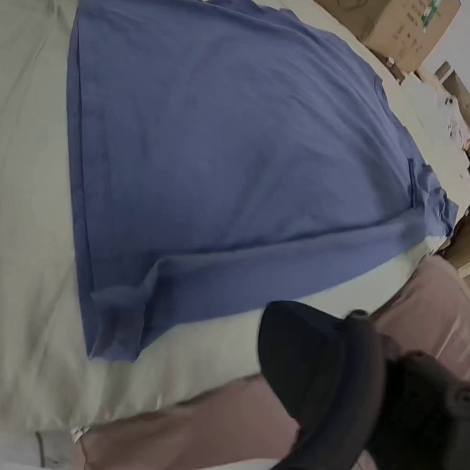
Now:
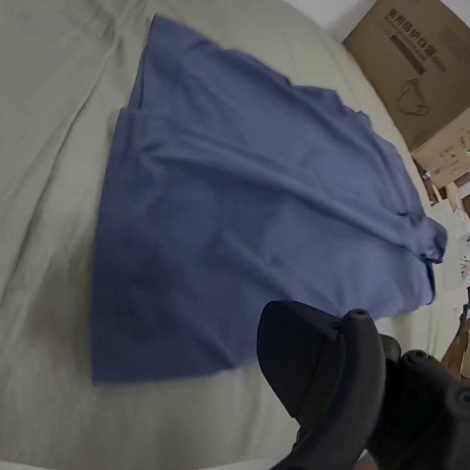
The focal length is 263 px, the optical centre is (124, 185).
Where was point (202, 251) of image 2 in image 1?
[136, 97]
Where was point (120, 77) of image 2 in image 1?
[62, 27]
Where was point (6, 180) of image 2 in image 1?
[1, 91]
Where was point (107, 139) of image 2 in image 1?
[59, 57]
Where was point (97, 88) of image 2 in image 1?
[48, 36]
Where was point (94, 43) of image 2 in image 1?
[40, 14]
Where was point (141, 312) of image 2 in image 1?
[99, 134]
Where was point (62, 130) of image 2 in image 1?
[30, 61]
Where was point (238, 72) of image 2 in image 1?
[152, 3]
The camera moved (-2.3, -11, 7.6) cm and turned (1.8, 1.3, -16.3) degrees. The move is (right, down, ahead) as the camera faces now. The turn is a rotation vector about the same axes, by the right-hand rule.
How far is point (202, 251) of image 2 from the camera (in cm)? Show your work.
In image 1: (136, 97)
Lens distortion: small
Corrected for the turn = (136, 97) rotated by (-1.8, -1.3, 16.3) degrees = (153, 112)
Parallax in y = 112 − 251 = -139 px
Pixels from centre = 112 − 185 = -73 px
Depth = (focal length × move down − pixels from centre × move ahead) ÷ parallax = (263 × (-11) − (-73) × 7.6) ÷ (-139) = (-2893 − (-554.8)) ÷ (-139) = -2338.2 ÷ (-139) = 16.8 cm
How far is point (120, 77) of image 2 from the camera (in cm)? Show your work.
In image 1: (62, 27)
Lens distortion: too large to triangulate
Estimated depth ≈ 21.3 cm
